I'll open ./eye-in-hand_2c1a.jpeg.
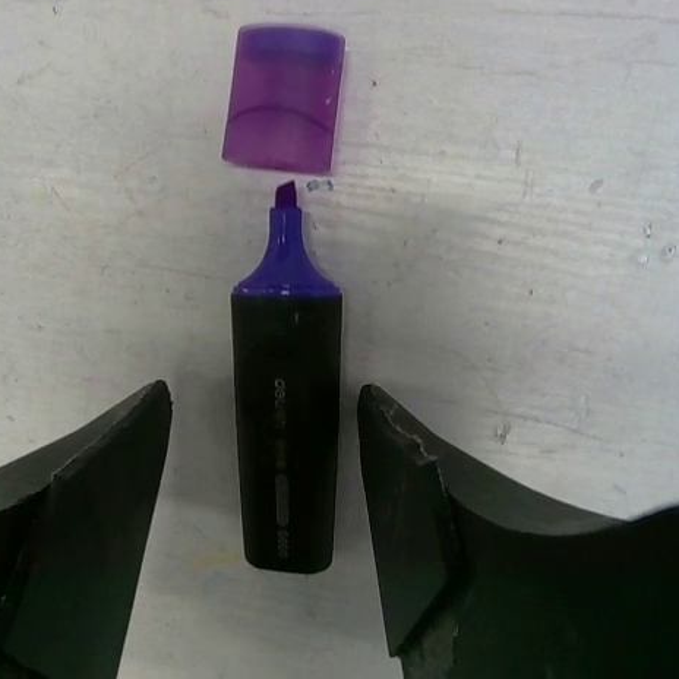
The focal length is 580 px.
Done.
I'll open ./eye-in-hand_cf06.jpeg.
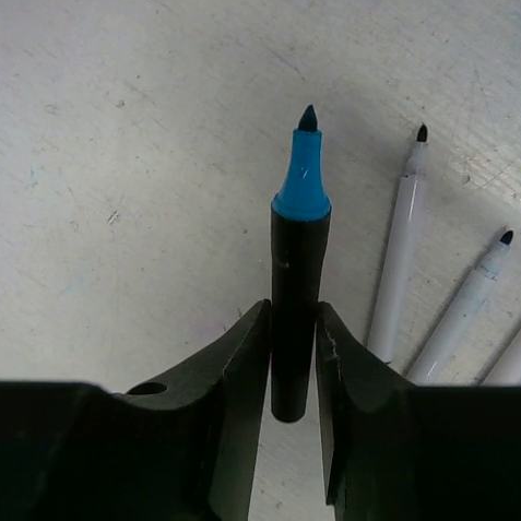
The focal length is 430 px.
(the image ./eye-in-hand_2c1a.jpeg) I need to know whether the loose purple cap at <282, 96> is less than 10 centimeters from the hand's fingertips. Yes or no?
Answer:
Yes
